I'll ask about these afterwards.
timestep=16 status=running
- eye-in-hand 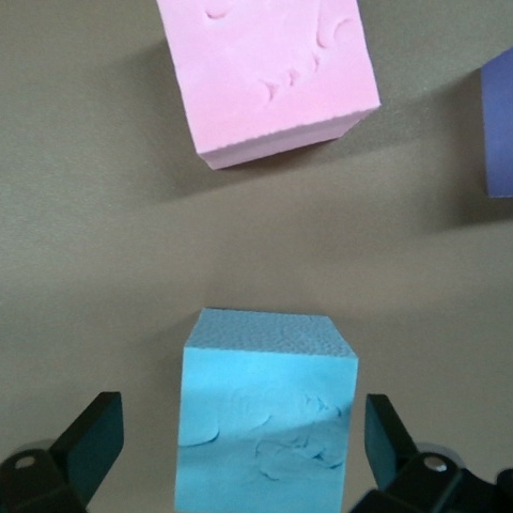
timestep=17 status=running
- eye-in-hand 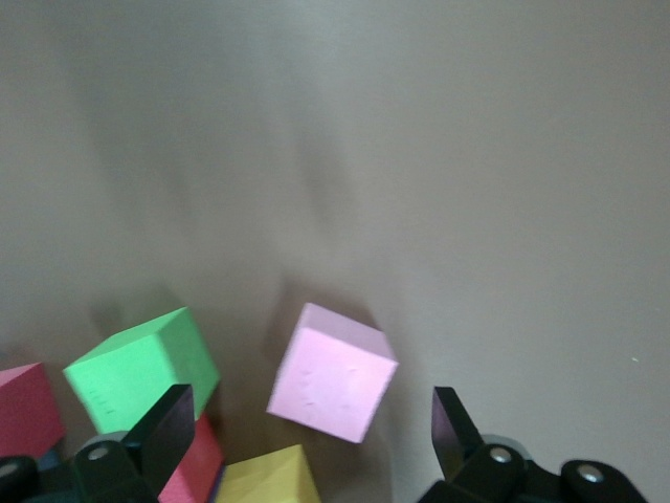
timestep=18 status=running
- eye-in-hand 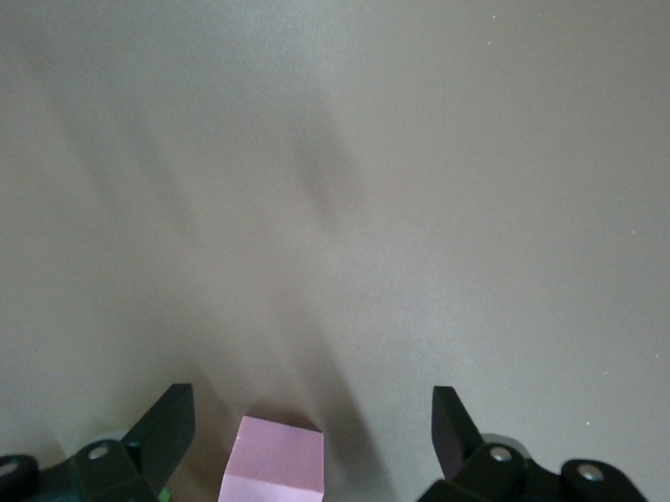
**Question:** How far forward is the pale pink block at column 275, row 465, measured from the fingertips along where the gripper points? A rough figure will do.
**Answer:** about 3 inches

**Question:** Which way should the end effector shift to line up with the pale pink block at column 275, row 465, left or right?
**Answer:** left

